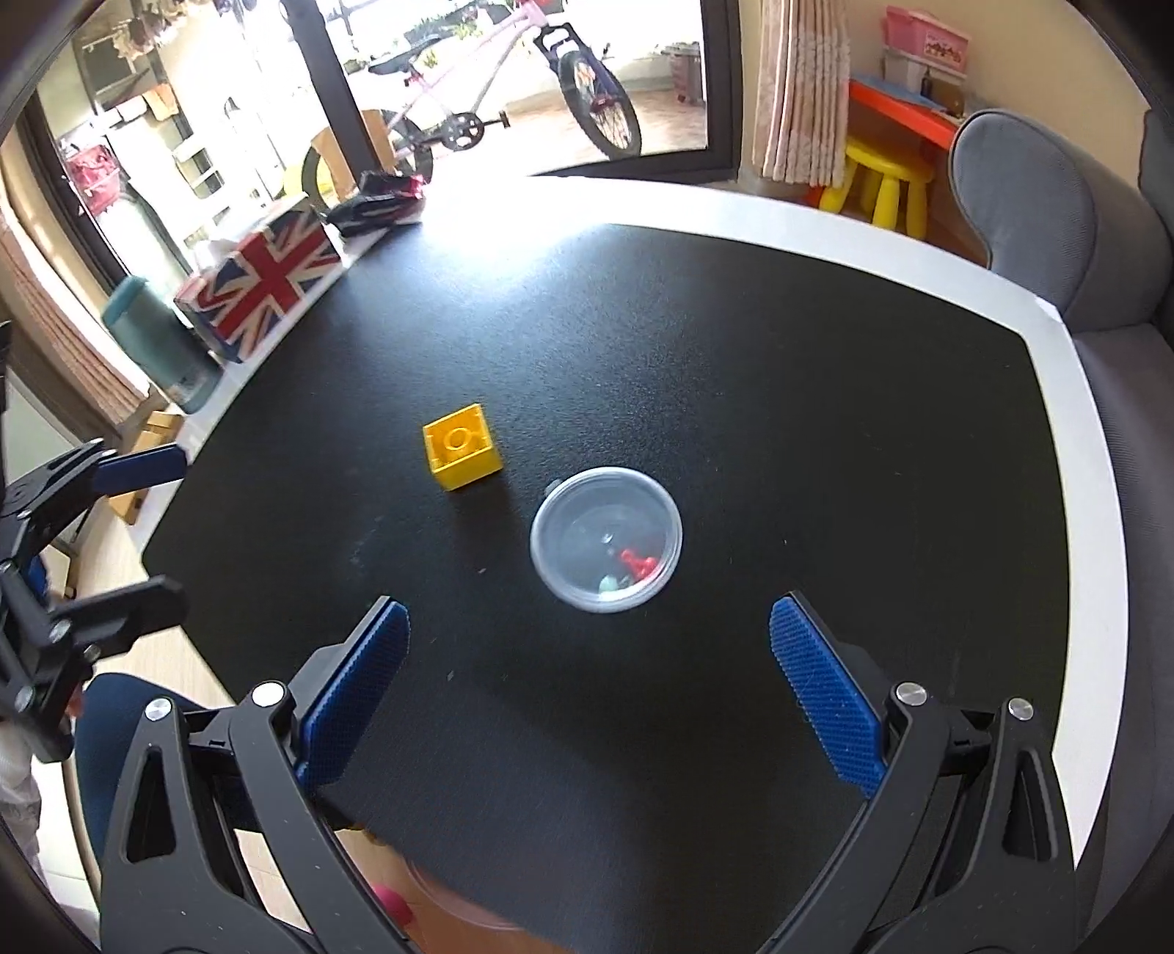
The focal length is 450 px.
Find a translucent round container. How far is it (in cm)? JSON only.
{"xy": [605, 534], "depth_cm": 18.3}
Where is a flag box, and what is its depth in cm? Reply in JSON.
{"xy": [234, 303], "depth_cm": 31.1}
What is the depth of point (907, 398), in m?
0.213
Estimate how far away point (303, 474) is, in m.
0.254
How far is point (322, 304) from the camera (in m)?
0.364
